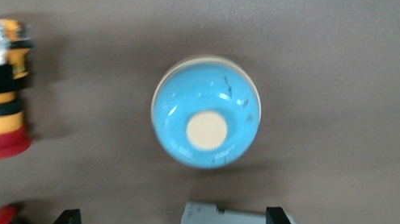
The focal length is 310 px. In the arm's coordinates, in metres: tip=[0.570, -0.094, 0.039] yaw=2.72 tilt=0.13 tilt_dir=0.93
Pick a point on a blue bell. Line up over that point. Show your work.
Blue bell: at (206, 112)
Spot straight below the gripper: (178, 174)
Offset right in the image: about 0.017 m
Offset up in the image: about 0.054 m
Image right, in the arm's axes = (cos(yaw), sin(yaw)) = (cos(2.72), sin(2.72)) = (-0.912, 0.409)
Image up, in the arm's axes = (-sin(yaw), cos(yaw)) = (-0.409, -0.912)
Move = offset right * image right + offset up * image up = 0.017 * (-0.912, 0.409) + 0.054 * (-0.409, -0.912) = (-0.038, -0.042) m
Target = tip + move = (0.570, -0.094) + (-0.038, -0.042) = (0.532, -0.136) m
Length of the move = sqrt((-0.038)^2 + (-0.042)^2) = 0.057 m
Lined up before the move (within 0.02 m)? 0.057 >= 0.02, so no
